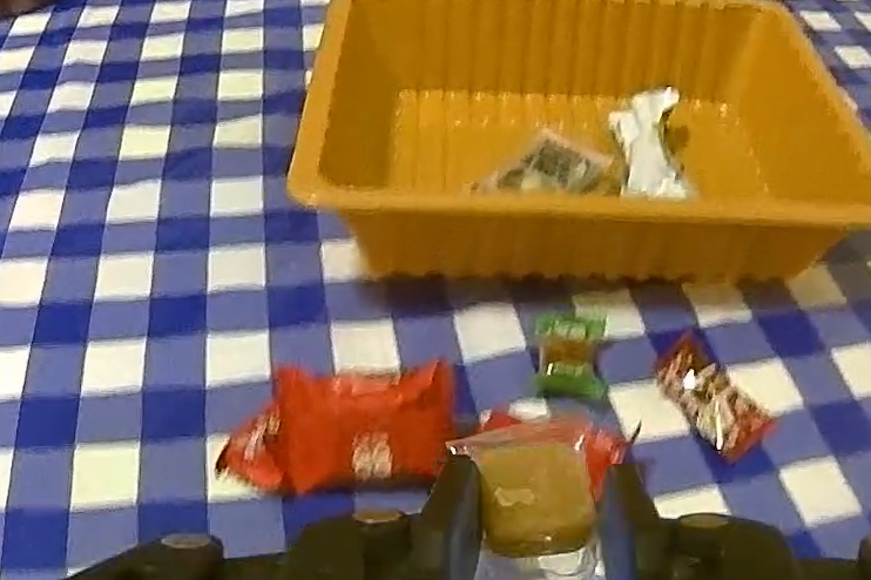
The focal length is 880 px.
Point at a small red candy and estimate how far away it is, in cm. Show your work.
Location: (716, 400)
Opposite edges: (664, 354), (754, 447)
Apparent size = √((754 - 664)² + (447 - 354)²) = 129 px
Actual size ≈ 5.3 cm
Depth = focal length × actual size / apparent size = 880 × 5.3 / 129 = 36.2 cm
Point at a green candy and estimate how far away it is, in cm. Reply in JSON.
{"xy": [572, 353], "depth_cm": 35.5}
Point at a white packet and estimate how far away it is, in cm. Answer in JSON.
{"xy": [648, 142], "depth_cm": 45.1}
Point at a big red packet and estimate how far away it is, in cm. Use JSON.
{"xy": [346, 424], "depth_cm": 29.8}
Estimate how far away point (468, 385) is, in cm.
35.5
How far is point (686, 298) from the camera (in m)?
0.41
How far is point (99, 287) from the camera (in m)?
0.36
